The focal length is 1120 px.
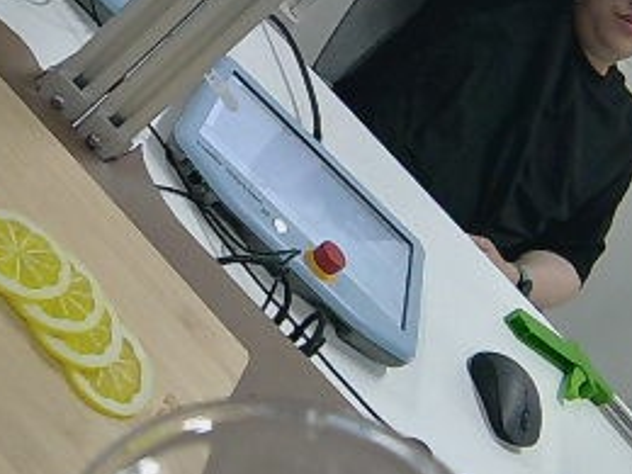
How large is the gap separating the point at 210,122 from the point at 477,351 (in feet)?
1.347

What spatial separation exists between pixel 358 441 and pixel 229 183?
2.635 feet

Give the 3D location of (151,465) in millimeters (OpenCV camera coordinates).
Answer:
(-25, 34, 171)

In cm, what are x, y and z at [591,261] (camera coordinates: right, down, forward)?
(43.5, 3.4, 188.7)

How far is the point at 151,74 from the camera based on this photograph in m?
0.649

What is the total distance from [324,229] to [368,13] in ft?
2.644

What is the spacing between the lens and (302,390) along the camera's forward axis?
713 mm

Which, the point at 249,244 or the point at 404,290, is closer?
the point at 249,244

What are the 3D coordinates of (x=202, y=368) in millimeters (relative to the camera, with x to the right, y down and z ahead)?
(-61, 70, 615)

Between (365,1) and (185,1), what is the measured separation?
1.185m

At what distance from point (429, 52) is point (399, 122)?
12.3cm

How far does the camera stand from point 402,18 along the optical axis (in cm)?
180.9

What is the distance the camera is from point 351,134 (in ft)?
4.435

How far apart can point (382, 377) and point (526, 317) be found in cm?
38.2

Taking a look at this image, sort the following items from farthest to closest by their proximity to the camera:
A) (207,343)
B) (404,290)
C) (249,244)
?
(404,290) → (249,244) → (207,343)

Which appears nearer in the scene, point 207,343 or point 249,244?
point 207,343

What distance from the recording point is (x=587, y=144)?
5.873ft

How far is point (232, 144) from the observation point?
3.382 ft

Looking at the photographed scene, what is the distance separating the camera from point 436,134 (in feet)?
5.611

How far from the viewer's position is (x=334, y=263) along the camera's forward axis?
0.988 m

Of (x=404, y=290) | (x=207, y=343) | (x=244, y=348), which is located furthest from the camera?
(x=404, y=290)

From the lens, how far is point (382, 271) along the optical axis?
1108mm
